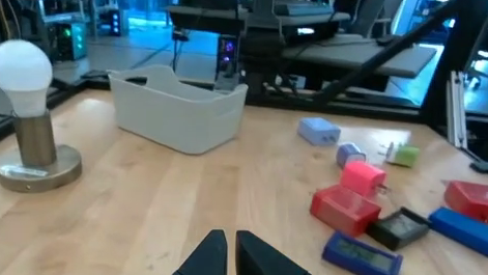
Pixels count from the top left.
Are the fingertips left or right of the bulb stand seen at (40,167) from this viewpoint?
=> right
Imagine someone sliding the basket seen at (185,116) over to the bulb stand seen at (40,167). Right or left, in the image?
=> left
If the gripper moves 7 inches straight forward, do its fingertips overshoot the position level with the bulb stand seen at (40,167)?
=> no
